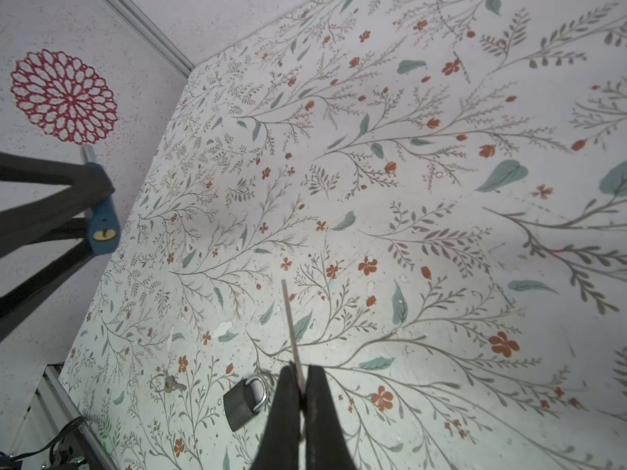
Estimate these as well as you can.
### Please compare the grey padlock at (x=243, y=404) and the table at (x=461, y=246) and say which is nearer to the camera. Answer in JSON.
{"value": "table"}

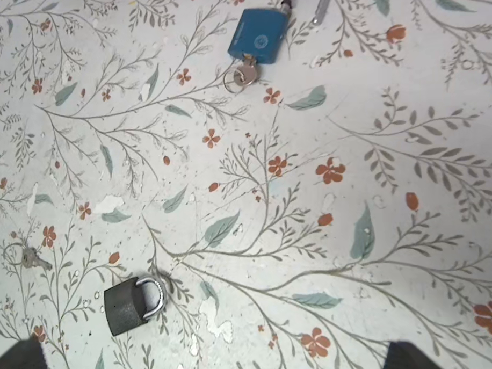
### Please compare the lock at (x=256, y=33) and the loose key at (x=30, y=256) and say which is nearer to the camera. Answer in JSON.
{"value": "lock"}

